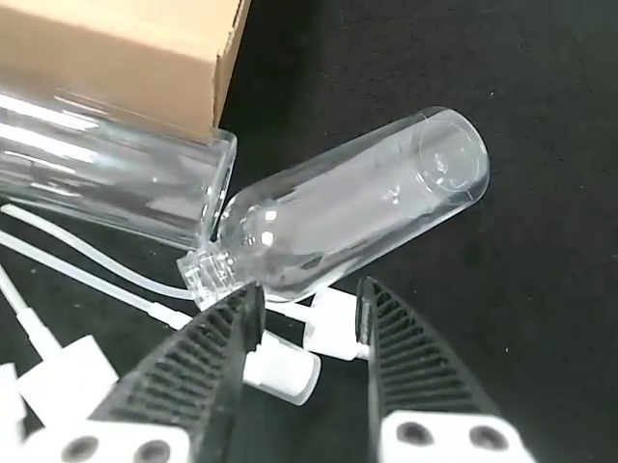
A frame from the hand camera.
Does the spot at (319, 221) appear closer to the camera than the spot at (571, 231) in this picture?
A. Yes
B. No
A. Yes
